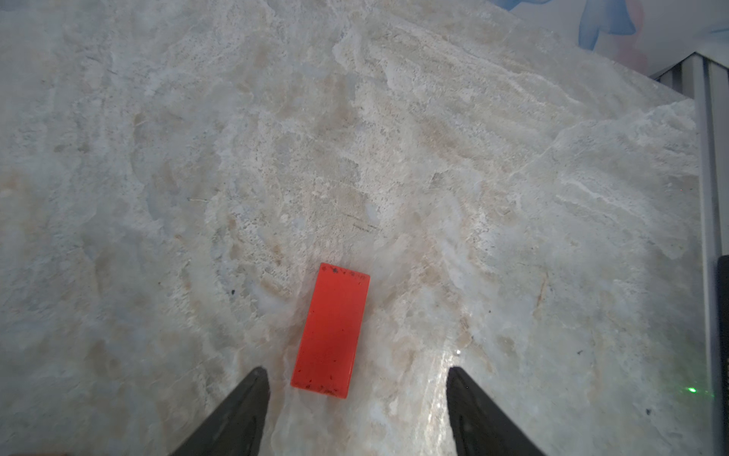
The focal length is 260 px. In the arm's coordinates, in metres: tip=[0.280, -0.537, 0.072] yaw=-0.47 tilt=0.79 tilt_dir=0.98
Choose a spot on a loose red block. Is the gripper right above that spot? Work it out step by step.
Loose red block: at (331, 331)
Spot straight below the gripper: (350, 360)
Gap right in the picture ≈ -0.010 m
Gap up in the picture ≈ 0.013 m
Picture right, in the arm's axes = (cos(yaw), sin(yaw)) = (cos(-0.47), sin(-0.47)) = (0.892, -0.453)
Picture up, in the arm's axes = (-sin(yaw), cos(yaw)) = (0.453, 0.892)
Move = gap right × picture right + gap up × picture up = -0.010 × (0.892, -0.453) + 0.013 × (0.453, 0.892) = (-0.003, 0.016) m
Target = tip + move = (0.280, -0.537) + (-0.003, 0.016) = (0.277, -0.521) m
Distance to move = √((-0.003)² + 0.016²) = 0.016 m
Lined up (within 0.02 m)? 0.016 < 0.02, so yes
